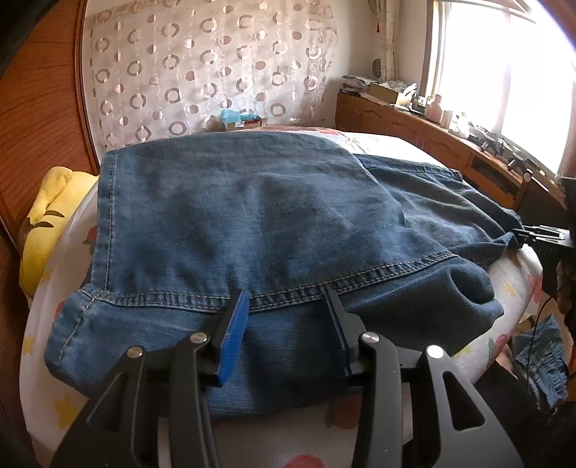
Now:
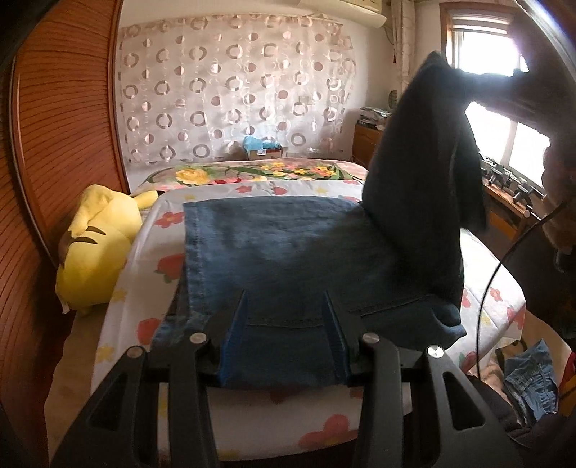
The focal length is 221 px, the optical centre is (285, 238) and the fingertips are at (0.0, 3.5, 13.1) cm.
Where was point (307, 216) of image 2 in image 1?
[263, 153]
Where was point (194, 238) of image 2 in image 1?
[109, 189]
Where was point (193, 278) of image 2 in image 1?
[103, 240]
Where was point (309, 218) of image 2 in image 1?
[266, 156]
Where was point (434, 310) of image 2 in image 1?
[456, 282]
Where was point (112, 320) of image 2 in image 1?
[36, 306]
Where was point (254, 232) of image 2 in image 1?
[189, 176]
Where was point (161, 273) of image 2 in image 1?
[88, 244]
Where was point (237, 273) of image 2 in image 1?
[162, 231]
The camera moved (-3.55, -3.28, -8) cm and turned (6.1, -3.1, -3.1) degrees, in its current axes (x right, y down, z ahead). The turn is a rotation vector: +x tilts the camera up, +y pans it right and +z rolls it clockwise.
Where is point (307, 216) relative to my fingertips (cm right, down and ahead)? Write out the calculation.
In image 1: (263, 153)
Lens distortion: too large to triangulate
Depth ≈ 29.6 cm
Right of the camera = (x - centre x) × depth / focal length = (307 - 285) × 29.6 / 221 = 2.9 cm
Down from the camera = (y - centre y) × depth / focal length = (216 - 238) × 29.6 / 221 = -2.9 cm
From the fingertips = (right, down, depth) - fingertips = (2.9, -2.9, 29.6) - (0.0, 3.5, 13.1) = (2.9, -6.4, 16.5) cm
Would the fingertips close on that exact spot? no
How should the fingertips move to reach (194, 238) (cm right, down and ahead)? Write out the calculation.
In image 1: (109, 189)
Lens distortion: too large to triangulate
Depth ≈ 22.8 cm
Right of the camera ≈ -10.0 cm
Down from the camera ≈ 0.0 cm
From the fingertips = (right, down, depth) - fingertips = (-10.0, 0.0, 22.8) - (0.0, 3.5, 13.1) = (-10.0, -3.5, 9.7) cm
Would the fingertips close on that exact spot? no
